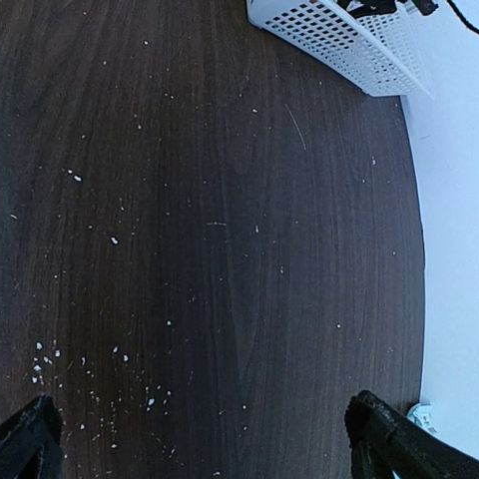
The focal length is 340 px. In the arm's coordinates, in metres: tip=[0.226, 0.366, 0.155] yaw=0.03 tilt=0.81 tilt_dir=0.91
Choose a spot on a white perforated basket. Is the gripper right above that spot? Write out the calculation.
White perforated basket: pixel (372, 50)
Spot straight below the gripper: (87, 353)
Error right in the image ≈ 0.283 m
Error up in the image ≈ 0.316 m
Image right, in the arm's axes = (cos(yaw), sin(yaw)) = (cos(0.03), sin(0.03)) = (1.000, 0.030)
Image up, in the arm's axes = (-sin(yaw), cos(yaw)) = (-0.030, 1.000)
Move = error right × image right + error up × image up = 0.283 × (1.000, 0.030) + 0.316 × (-0.030, 1.000) = (0.274, 0.324) m
New position = tip + move = (0.226, 0.366) + (0.274, 0.324) = (0.500, 0.690) m
Length of the move = √(0.274² + 0.324²) = 0.424 m
Lined up (within 0.02 m)? 0.424 ≥ 0.02, so no
